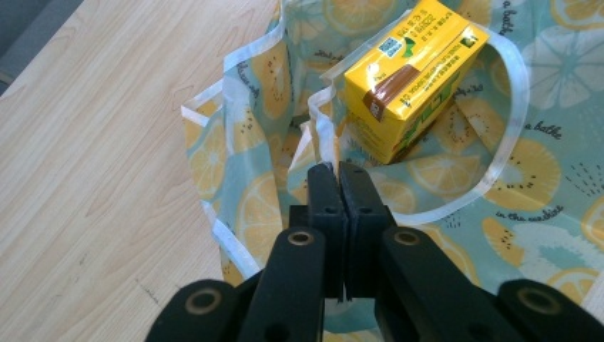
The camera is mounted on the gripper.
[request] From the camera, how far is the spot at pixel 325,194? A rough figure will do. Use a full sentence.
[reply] Along the camera's viewing axis, the spot at pixel 325,194 is 9 centimetres out.
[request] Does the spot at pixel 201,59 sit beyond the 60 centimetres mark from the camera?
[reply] no
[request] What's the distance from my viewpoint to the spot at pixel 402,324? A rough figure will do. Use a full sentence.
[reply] The spot at pixel 402,324 has a depth from the camera of 7 centimetres.
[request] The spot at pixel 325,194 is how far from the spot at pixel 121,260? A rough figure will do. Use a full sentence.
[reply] As the crow flies, the spot at pixel 121,260 to the spot at pixel 325,194 is 25 centimetres.
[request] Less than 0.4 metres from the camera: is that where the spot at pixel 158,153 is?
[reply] yes
